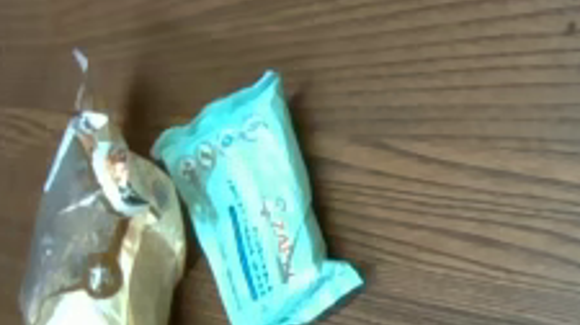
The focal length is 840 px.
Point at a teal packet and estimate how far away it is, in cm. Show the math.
Position in the image: (230, 156)
Edges: (210, 104), (309, 320)
Apparent size = sqrt((309 - 210)^2 + (320 - 104)^2) = 238 px
True size: about 12.1 cm
Distance = focal length * true size / apparent size = 840 * 12.1 / 238 = 42.7 cm
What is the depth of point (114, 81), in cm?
50.2
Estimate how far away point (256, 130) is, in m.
0.400
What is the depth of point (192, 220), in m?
0.434
